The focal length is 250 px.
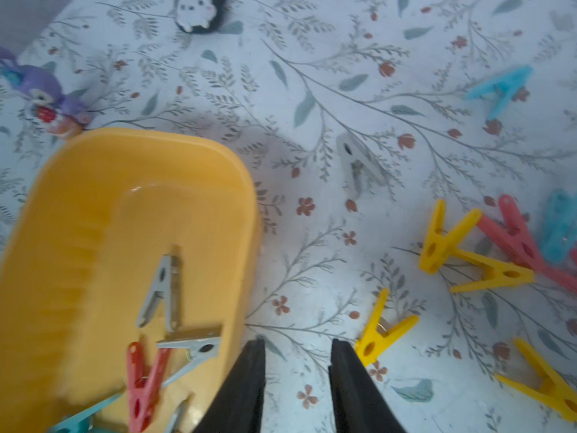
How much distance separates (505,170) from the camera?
0.202 m

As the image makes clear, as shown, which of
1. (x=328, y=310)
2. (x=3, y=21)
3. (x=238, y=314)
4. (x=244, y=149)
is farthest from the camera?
(x=3, y=21)

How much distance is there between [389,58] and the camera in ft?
0.795

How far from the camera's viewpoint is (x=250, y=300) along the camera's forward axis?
20.6 cm

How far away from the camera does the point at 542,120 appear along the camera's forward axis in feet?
0.680

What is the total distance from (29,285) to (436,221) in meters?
0.299

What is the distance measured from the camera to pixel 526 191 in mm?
196

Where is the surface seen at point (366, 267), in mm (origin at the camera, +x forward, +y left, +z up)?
(200, -64, -39)

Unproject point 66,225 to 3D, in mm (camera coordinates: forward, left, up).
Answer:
(197, 170, -7)

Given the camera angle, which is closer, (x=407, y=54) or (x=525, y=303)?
(x=525, y=303)

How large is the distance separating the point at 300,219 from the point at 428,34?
0.215m

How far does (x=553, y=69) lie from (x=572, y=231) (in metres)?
0.147

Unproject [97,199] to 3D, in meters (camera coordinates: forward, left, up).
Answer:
(0.215, 0.160, 0.013)

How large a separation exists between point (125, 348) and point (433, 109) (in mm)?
328

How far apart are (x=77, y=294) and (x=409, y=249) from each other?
0.273 meters

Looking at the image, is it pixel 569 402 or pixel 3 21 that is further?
pixel 3 21

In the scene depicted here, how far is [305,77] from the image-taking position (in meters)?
0.250

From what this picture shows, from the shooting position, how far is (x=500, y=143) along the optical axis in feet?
0.682

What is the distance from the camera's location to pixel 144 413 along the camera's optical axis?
184 mm

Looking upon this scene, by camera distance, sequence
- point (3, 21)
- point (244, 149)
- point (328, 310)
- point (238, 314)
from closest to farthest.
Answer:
point (238, 314)
point (328, 310)
point (244, 149)
point (3, 21)

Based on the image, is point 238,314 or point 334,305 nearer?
point 238,314

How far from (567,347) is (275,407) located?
0.211 m

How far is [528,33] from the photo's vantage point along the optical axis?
228 mm
